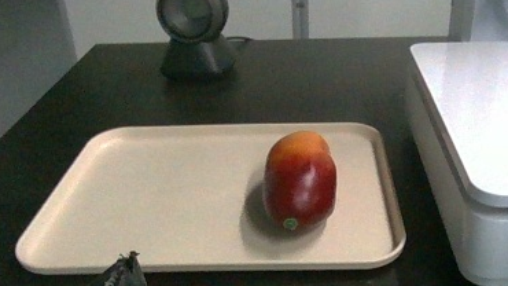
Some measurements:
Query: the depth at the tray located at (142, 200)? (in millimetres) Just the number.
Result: 494
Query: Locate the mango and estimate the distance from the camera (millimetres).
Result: (301, 179), 427 mm
